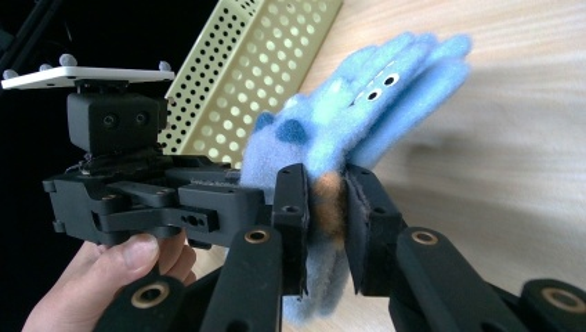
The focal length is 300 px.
(1) Is the point at (176,136) more in the foreground than the point at (68,215)? Reply YES or NO.
Solution: NO
(2) From the camera, how far is the point at (319,72)? Reply in plain English.
Solution: Close to 12.3 inches.
(3) distance from camera to the point at (523,28)? Reply in plain English.
Solution: Roughly 6.6 inches.
(4) Determine whether the point at (25,287) is located at a distance greater than 70 inches from the camera. Reply YES or NO.
Solution: NO
(5) What depth does the camera see the point at (456,271) at? Reply in plain English.
Solution: Its depth is about 2.2 inches.
(6) please estimate depth for the point at (107,285)
Reply in plain English.
Solution: Close to 5.8 inches.
(7) What's the spatial distance between the point at (176,136) and the point at (68,215)? Reply in plain English.
Solution: It's about 12.5 inches.
